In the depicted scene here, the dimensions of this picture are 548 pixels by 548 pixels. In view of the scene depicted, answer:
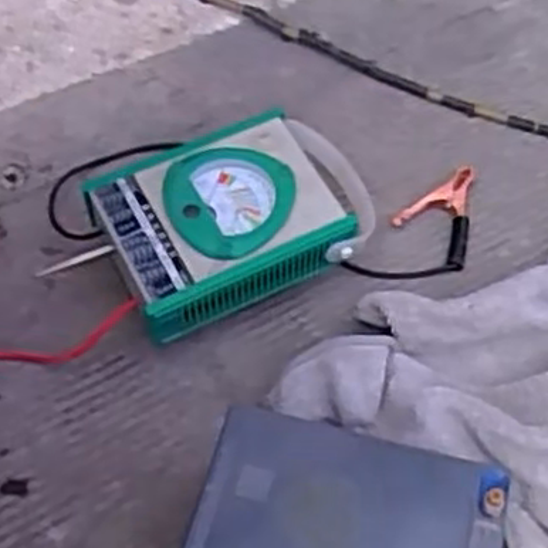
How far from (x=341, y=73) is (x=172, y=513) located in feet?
1.222

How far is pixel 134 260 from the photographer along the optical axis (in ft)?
1.924

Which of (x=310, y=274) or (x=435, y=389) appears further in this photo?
(x=310, y=274)

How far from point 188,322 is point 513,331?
0.665ft

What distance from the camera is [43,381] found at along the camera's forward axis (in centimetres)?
60.9

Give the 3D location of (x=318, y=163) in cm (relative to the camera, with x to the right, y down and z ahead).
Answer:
(3.0, -7.4, 63.1)

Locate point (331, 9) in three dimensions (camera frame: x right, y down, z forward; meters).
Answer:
(0.049, -0.225, 0.795)

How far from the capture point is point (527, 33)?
2.589 ft

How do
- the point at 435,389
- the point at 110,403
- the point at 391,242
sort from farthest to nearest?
the point at 391,242
the point at 110,403
the point at 435,389

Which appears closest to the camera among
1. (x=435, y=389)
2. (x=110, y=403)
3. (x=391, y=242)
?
(x=435, y=389)

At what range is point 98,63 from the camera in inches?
29.47

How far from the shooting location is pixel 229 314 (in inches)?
23.99

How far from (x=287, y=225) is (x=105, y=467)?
18.1cm

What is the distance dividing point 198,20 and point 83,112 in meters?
0.129

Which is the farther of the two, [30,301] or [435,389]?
[30,301]

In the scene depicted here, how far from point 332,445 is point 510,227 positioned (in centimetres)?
26.5

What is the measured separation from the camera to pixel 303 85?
749mm

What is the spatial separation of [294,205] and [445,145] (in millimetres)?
178

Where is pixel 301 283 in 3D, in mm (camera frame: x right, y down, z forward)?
(19, 6, 640)

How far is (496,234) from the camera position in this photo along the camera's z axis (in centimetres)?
67.3

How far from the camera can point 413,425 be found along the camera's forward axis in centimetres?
54.1

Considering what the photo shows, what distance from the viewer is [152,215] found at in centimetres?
59.9
